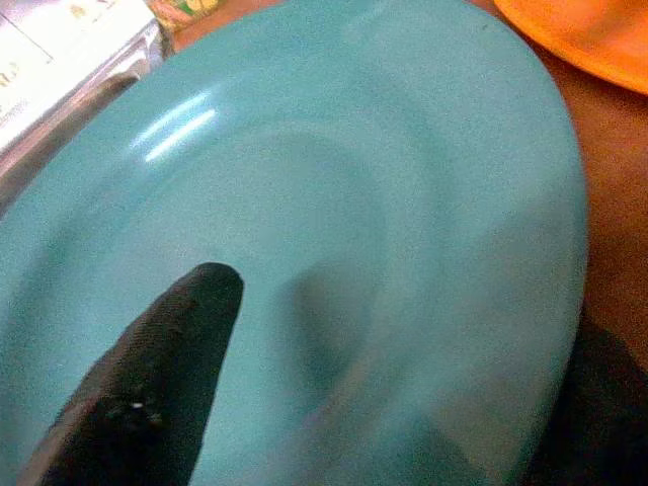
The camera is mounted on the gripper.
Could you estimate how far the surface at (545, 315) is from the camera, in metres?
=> Around 0.062 m.
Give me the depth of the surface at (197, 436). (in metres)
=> It's about 0.072 m away.
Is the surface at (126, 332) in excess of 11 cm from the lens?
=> No.
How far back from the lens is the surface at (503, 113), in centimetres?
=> 8.8 cm or so.
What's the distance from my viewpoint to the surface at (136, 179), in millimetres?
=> The depth is 194 mm.
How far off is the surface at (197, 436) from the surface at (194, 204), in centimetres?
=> Looks like 11.4 cm.
